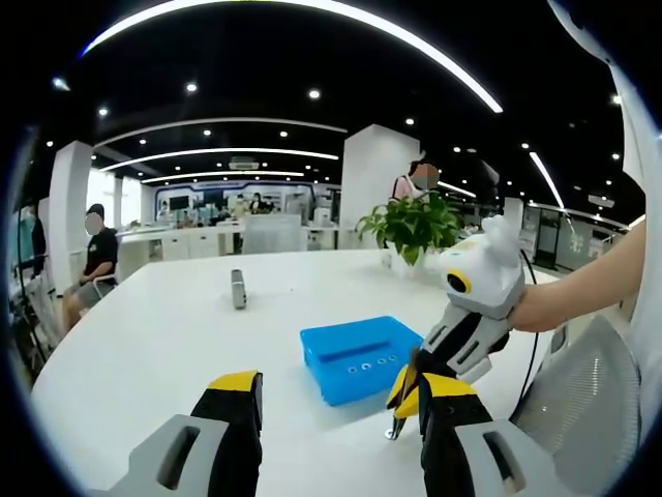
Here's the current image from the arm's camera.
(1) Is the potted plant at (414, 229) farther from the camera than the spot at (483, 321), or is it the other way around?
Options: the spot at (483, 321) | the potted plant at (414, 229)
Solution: the potted plant at (414, 229)
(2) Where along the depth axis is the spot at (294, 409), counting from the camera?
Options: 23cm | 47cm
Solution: 23cm
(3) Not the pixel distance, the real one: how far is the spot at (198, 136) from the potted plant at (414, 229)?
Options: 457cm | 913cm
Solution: 457cm
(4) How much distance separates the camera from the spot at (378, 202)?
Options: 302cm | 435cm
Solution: 302cm
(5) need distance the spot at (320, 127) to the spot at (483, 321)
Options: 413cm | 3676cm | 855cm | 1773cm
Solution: 413cm
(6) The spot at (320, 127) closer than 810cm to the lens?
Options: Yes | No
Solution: Yes
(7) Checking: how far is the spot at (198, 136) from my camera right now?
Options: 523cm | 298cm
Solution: 298cm
